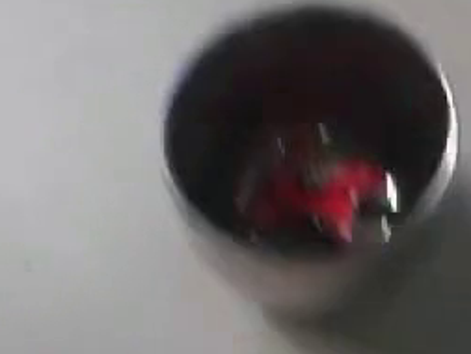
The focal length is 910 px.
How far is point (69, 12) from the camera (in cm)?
28.3
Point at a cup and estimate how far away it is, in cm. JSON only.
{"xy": [321, 68], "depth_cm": 22.6}
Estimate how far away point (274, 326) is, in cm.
26.1
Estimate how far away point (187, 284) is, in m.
0.264
